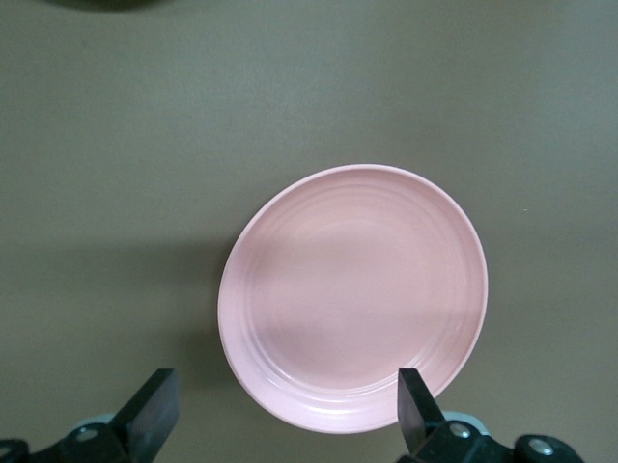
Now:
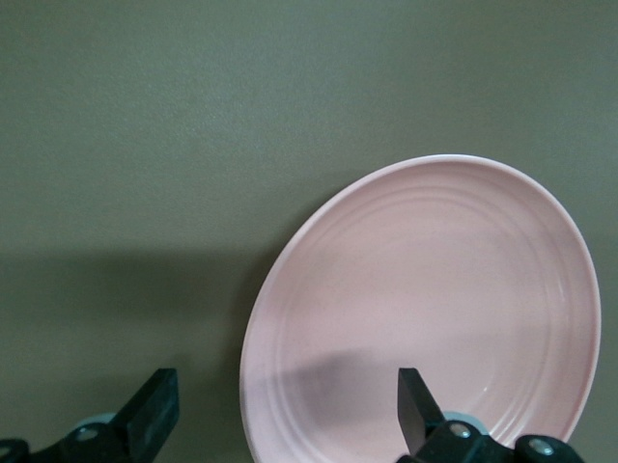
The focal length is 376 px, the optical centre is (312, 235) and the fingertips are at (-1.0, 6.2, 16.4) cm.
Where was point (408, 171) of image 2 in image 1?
[335, 175]
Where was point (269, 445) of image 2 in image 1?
[253, 375]
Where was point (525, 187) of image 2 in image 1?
[432, 192]
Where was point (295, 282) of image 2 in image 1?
[253, 259]
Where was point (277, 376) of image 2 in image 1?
[252, 331]
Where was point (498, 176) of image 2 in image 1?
[409, 180]
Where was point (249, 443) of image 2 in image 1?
[235, 374]
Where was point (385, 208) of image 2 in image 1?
[321, 202]
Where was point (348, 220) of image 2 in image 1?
[291, 212]
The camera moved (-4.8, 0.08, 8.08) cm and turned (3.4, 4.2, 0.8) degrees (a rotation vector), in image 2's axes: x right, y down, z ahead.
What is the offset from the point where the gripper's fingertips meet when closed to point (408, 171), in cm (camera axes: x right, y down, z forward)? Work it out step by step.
Same point in image 1: (335, 175)
Lens distortion: small
With the camera's turn undone = (335, 175) rotated by (-3.4, -4.2, -0.8) degrees = (307, 198)
Shift in x = 307 − 408 = -101 px
Pixels from centre = 307 − 312 = -5 px
Depth = (focal length × move right − pixels from centre × move ahead) ÷ shift = (376 × (-4.8) − (-5) × 8.08) ÷ (-101) = (-1804.8 − (-40.4)) ÷ (-101) = -1764.4 ÷ (-101) = 17.5 cm
Right of the camera = (x − centre x) × depth ÷ focal length = (408 − 312) × 17.5 ÷ 376 = 4.5 cm
Down from the camera = (y − centre y) × depth ÷ focal length = (171 − 235) × 17.5 ÷ 376 = -3.0 cm
From the fingertips = (right, down, depth) − fingertips = (4.5, -3.0, 17.5) − (-1.0, 6.2, 16.4) = (5.5, -9.2, 1.1) cm
If I closed now, would that point be between the fingertips? no
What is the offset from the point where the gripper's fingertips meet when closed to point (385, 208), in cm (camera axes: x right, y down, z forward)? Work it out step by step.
Same point in image 1: (321, 202)
Lens distortion: small
With the camera's turn undone = (321, 202) rotated by (-3.4, -4.2, -0.8) degrees = (293, 224)
Shift in x = 293 − 385 = -92 px
Pixels from centre = 293 − 312 = -19 px
Depth = (focal length × move right − pixels from centre × move ahead) ÷ shift = (376 × (-4.8) − (-19) × 8.08) ÷ (-92) = (-1804.8 − (-153.52)) ÷ (-92) = -1651.28 ÷ (-92) = 17.9 cm
Right of the camera = (x − centre x) × depth ÷ focal length = (385 − 312) × 17.9 ÷ 376 = 3.5 cm
Down from the camera = (y − centre y) × depth ÷ focal length = (208 − 235) × 17.9 ÷ 376 = -1.3 cm
From the fingertips = (right, down, depth) − fingertips = (3.5, -1.3, 17.9) − (-1.0, 6.2, 16.4) = (4.5, -7.5, 1.5) cm
If I closed now, would that point be between the fingertips? no
